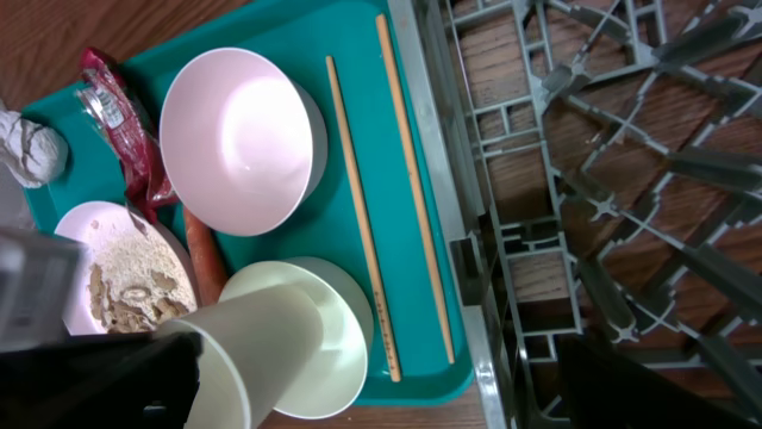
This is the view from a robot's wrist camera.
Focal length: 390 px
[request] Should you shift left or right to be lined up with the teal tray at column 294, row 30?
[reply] left
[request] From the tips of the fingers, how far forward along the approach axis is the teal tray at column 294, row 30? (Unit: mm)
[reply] 221 millimeters
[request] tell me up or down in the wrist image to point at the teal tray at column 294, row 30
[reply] up
